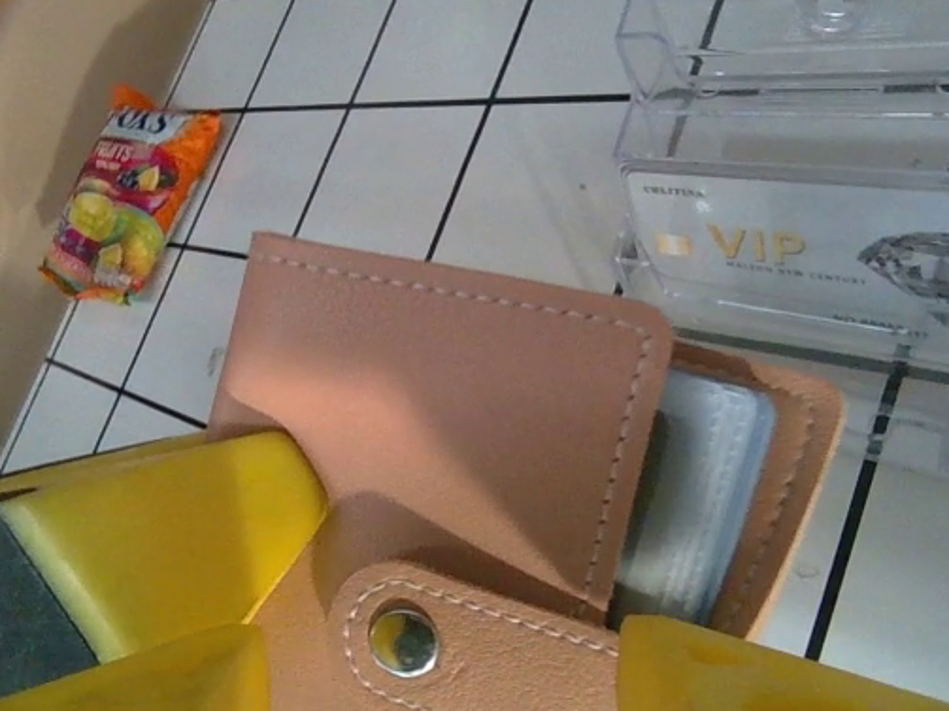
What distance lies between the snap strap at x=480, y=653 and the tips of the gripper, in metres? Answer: 0.007 m
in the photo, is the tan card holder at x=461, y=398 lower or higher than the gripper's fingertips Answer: higher
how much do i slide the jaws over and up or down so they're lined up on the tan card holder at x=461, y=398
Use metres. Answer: 0.003 m right, 0.025 m up
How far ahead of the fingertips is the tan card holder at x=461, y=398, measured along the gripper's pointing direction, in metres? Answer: 0.023 m
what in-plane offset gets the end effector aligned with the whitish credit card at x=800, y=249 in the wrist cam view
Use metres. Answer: 0.102 m right, 0.015 m up
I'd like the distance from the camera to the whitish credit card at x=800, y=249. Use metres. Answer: 0.205 m
